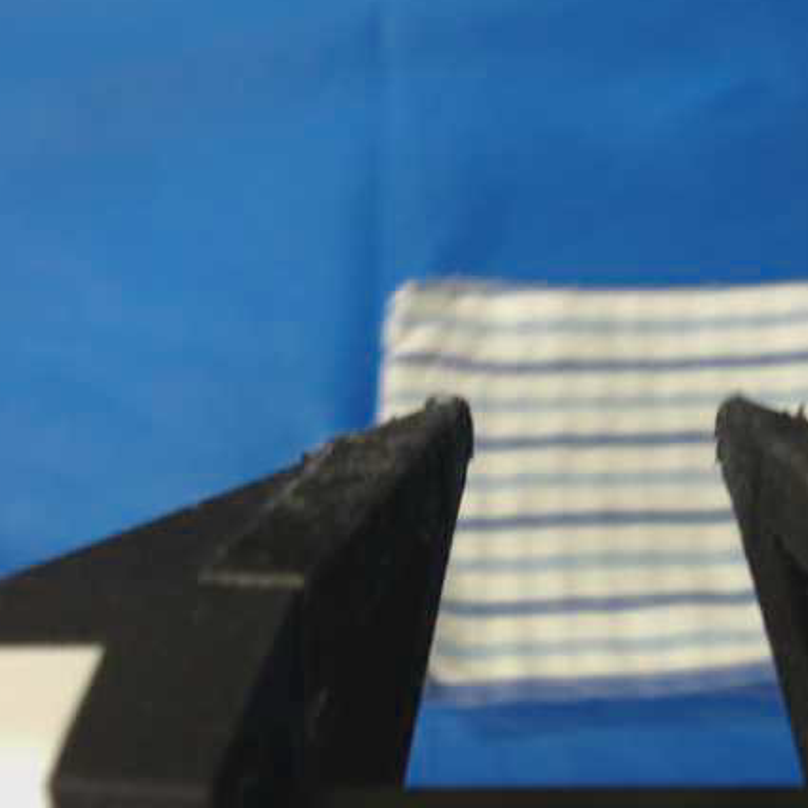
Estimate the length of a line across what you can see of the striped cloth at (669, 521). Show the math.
Actual span ≈ 13.4 cm
Opposite edges: (659, 287), (678, 695)
Span in pixels = √((678 - 659)² + (695 - 287)²) = 408 px
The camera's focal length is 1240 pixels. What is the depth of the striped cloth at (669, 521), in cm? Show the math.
Depth = focal length · actual span / span in pixels = 1240 · 13.4 / 408 = 40.7 cm
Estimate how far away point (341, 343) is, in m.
0.42
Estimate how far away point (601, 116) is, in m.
0.46
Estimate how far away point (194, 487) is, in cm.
39.9
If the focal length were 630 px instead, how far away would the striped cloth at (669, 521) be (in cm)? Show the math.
Depth = focal length · actual span / span in pixels = 630 · 13.4 / 408 = 20.7 cm
